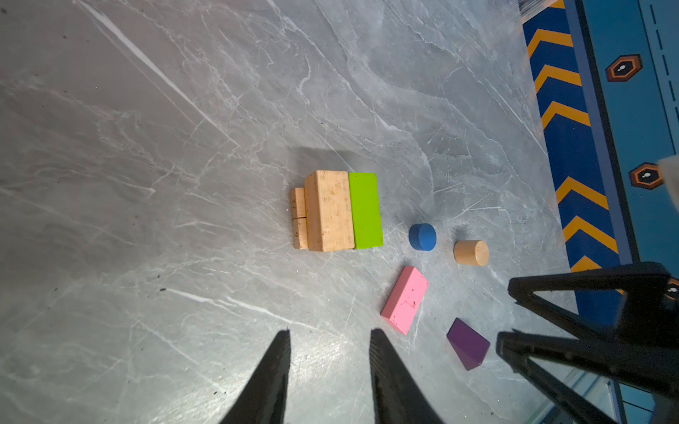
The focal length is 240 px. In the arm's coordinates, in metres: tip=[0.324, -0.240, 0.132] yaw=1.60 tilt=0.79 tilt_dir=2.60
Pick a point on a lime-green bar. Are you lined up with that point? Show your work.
Lime-green bar: at (364, 193)
Going straight down, the gripper lands at: (260, 297)
Offset right in the image ≈ 0.074 m
Offset up in the image ≈ 0.080 m
Image right, in the arm's axes = (cos(yaw), sin(yaw)) = (cos(1.60), sin(1.60)) = (-0.029, 1.000)
Image up, in the arm's axes = (-sin(yaw), cos(yaw)) = (-1.000, -0.029)
Move = offset right * image right + offset up * image up = 0.074 * (-0.029, 1.000) + 0.080 * (-1.000, -0.029) = (-0.082, 0.072) m
Goal = tip + move = (0.324, -0.240) + (-0.082, 0.072) = (0.242, -0.168) m
Length of the move = sqrt((-0.082)^2 + 0.072^2) = 0.109 m
Lined up (within 0.02 m)? 0.109 >= 0.02, so no
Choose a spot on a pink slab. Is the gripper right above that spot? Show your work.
Pink slab: at (399, 311)
Going straight down, the gripper lands at: (260, 297)
Offset right in the image ≈ 0.138 m
Offset up in the image ≈ -0.023 m
Image right, in the arm's axes = (cos(yaw), sin(yaw)) = (cos(1.60), sin(1.60)) = (-0.029, 1.000)
Image up, in the arm's axes = (-sin(yaw), cos(yaw)) = (-1.000, -0.029)
Move = offset right * image right + offset up * image up = 0.138 * (-0.029, 1.000) + (-0.023) * (-1.000, -0.029) = (0.019, 0.139) m
Goal = tip + move = (0.324, -0.240) + (0.019, 0.139) = (0.343, -0.101) m
Length of the move = sqrt(0.019^2 + 0.139^2) = 0.140 m
Lined up (within 0.02 m)? 0.140 >= 0.02, so no
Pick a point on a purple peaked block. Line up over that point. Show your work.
Purple peaked block: at (470, 345)
Going straight down, the gripper lands at: (260, 297)
Offset right in the image ≈ 0.245 m
Offset up in the image ≈ -0.071 m
Image right, in the arm's axes = (cos(yaw), sin(yaw)) = (cos(1.60), sin(1.60)) = (-0.029, 1.000)
Image up, in the arm's axes = (-sin(yaw), cos(yaw)) = (-1.000, -0.029)
Move = offset right * image right + offset up * image up = 0.245 * (-0.029, 1.000) + (-0.071) * (-1.000, -0.029) = (0.064, 0.247) m
Goal = tip + move = (0.324, -0.240) + (0.064, 0.247) = (0.388, 0.007) m
Length of the move = sqrt(0.064^2 + 0.247^2) = 0.255 m
Lined up before moving (within 0.02 m)? 0.255 >= 0.02, so no
